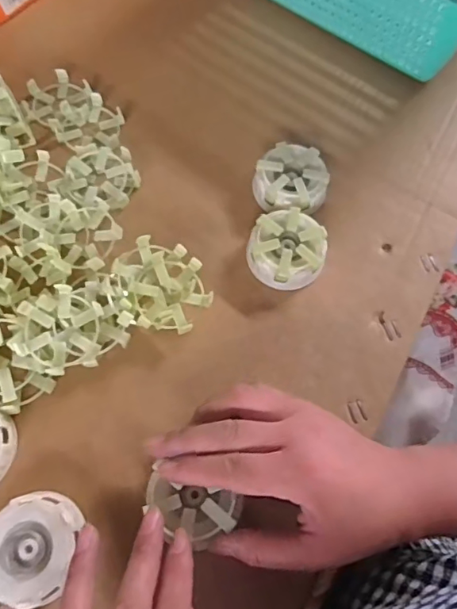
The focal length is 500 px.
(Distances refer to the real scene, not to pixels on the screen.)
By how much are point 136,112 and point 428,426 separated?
360mm

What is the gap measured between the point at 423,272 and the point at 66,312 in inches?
11.00

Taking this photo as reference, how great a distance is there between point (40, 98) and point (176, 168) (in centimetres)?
14.6

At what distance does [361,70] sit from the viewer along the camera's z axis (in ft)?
1.521

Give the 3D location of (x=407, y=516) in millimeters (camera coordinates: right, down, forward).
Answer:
(104, 122, 296)

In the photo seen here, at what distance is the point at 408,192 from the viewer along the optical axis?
1.394ft

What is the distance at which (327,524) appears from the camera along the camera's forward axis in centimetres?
28.2

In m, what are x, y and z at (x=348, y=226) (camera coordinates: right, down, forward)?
(0.102, -0.066, 0.414)

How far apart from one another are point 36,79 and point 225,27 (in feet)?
0.626

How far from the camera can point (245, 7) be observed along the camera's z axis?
489mm

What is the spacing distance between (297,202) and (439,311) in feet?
0.470

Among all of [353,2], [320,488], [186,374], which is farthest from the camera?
[353,2]

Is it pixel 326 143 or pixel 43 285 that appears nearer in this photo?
pixel 43 285

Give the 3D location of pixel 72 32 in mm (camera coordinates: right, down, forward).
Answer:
(-154, -270, 478)

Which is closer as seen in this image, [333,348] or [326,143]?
[333,348]

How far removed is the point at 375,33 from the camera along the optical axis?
0.436 m

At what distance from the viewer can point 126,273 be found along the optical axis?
1.185ft

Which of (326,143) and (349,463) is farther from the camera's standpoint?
(326,143)

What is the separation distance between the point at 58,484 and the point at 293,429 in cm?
16.3

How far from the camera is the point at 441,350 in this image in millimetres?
390

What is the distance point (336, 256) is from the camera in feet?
1.320

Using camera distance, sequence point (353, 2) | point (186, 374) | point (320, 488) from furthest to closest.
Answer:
point (353, 2) > point (186, 374) > point (320, 488)

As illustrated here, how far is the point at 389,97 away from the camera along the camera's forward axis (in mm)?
452
